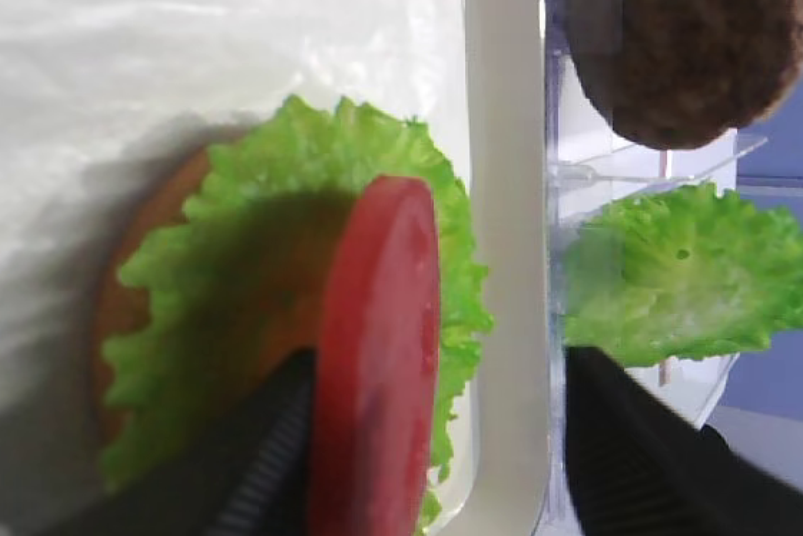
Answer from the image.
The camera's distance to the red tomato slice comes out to 110mm.
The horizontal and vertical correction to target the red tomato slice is 11mm to the left and 19mm up.
